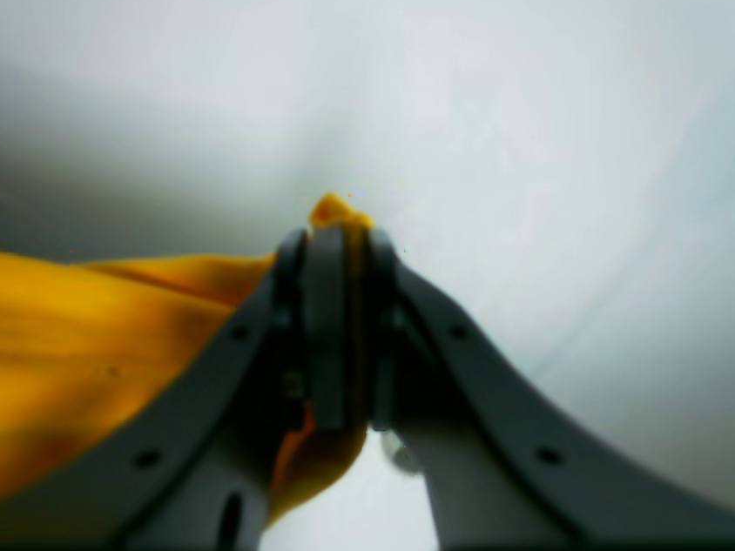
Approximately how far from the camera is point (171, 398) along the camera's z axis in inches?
2.74

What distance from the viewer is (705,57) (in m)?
0.37

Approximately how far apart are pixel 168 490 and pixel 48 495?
1.3 centimetres

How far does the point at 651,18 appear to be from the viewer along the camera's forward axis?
1.166 feet

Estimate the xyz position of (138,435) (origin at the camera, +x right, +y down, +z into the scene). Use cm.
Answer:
(-3.1, 2.2, 6.2)

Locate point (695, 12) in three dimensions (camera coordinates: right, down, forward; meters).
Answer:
(0.235, -0.189, 0.354)

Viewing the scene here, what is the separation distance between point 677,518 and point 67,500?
6.7 centimetres

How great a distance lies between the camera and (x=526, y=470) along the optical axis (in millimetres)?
57

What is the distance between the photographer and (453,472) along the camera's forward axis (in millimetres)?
76

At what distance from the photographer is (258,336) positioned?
0.09 metres

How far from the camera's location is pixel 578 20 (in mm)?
353

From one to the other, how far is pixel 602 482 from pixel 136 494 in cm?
5.4

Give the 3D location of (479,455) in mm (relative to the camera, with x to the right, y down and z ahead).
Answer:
(15, 25, 65)

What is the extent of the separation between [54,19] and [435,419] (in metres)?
0.41

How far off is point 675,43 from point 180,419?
0.44 meters

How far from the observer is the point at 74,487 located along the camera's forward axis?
0.175 ft

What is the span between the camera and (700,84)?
387 millimetres
